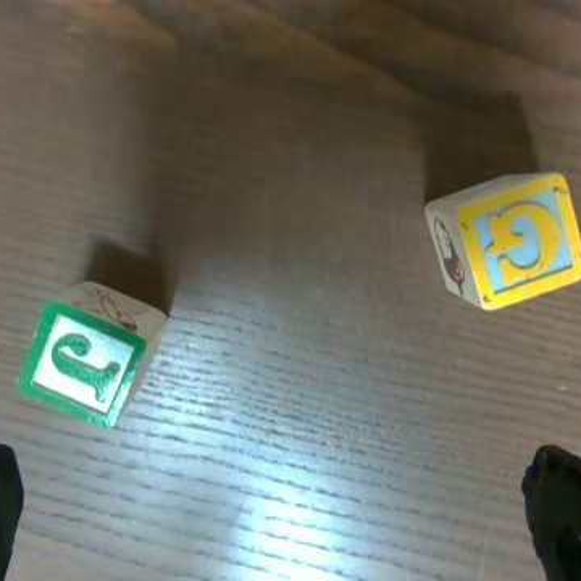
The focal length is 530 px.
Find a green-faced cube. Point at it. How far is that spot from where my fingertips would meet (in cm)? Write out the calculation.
Where the fingertips would meet: pixel (263, 477), depth ≈ 9.5 cm
Green-faced cube: pixel (97, 333), depth ≈ 14.4 cm
Forward = object depth - fingertip depth = 14.4 - 9.5 = 4.9 cm
Right of the fingertips ≈ -4.6 cm
Down from the fingertips ≈ -2.2 cm
Straight-line distance = √(forward² + right² + down²) = √(4.9² + (-4.6)² + (-2.2)²) = 7.1 cm
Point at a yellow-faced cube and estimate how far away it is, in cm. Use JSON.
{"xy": [502, 225], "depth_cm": 13.8}
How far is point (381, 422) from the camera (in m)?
0.18
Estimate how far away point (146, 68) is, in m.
0.16
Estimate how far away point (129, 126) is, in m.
0.16
